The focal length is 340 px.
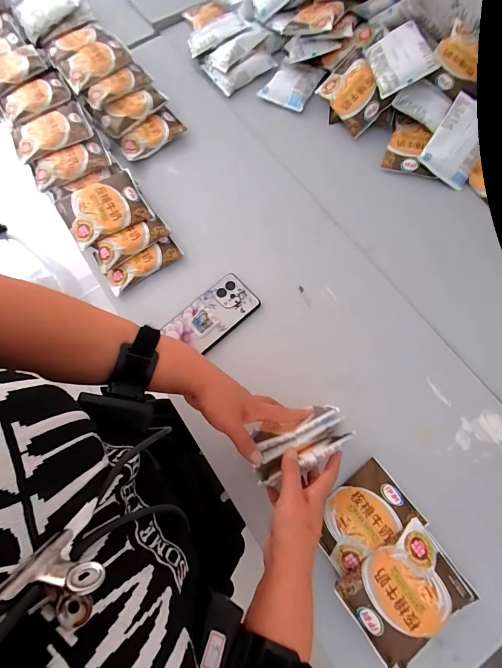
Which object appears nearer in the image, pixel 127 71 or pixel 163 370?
pixel 163 370

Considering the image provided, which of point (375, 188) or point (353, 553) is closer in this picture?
point (353, 553)

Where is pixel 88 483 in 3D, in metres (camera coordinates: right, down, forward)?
(-0.094, 0.086, 0.195)

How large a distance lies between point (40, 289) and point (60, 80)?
23.54 inches

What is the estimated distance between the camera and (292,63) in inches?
25.97

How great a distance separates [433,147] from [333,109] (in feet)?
0.645

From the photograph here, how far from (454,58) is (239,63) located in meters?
0.383

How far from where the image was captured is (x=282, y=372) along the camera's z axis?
1.703 ft

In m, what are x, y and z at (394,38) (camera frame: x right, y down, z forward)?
(0.249, -0.512, 0.587)

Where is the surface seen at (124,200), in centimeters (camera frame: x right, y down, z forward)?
(-20.5, -21.6, 54.9)

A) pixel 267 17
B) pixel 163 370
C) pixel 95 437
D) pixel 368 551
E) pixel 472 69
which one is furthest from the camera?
pixel 267 17

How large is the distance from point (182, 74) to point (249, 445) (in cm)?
77.3

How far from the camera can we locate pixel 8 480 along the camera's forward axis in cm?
16.1

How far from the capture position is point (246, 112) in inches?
26.42

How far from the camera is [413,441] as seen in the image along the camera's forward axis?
19.06 inches

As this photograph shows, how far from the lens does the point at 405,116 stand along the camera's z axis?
2.048 feet

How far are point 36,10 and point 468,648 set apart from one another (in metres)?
1.337

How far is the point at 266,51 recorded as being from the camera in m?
0.688

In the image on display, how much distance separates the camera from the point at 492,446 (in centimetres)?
48.1

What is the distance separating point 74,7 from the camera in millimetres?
723

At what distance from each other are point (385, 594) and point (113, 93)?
2.937 feet

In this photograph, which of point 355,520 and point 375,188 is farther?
point 375,188

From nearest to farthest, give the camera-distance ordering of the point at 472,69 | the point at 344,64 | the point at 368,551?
the point at 368,551 < the point at 472,69 < the point at 344,64
